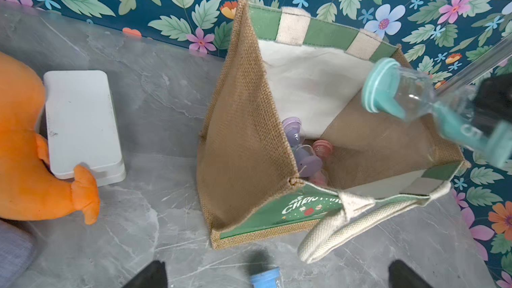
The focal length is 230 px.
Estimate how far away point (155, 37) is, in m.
0.46
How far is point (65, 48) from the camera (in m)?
0.36
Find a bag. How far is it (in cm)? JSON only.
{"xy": [299, 62], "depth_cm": 30.4}
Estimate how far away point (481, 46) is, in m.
0.60
